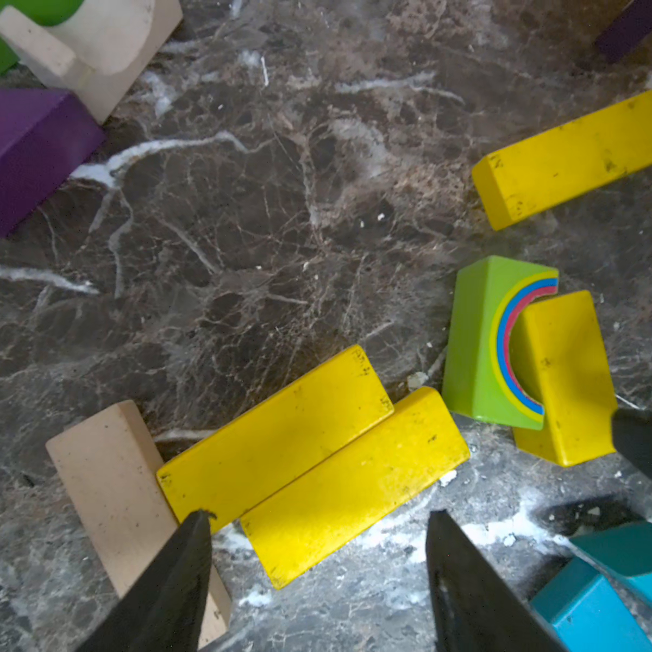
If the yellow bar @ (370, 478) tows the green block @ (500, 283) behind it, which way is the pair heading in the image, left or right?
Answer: Left
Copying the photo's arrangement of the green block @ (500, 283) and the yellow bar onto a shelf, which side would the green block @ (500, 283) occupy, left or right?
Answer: Right
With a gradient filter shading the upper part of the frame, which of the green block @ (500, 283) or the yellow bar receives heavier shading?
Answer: The green block
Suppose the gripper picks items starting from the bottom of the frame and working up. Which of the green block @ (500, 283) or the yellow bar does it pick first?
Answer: The yellow bar
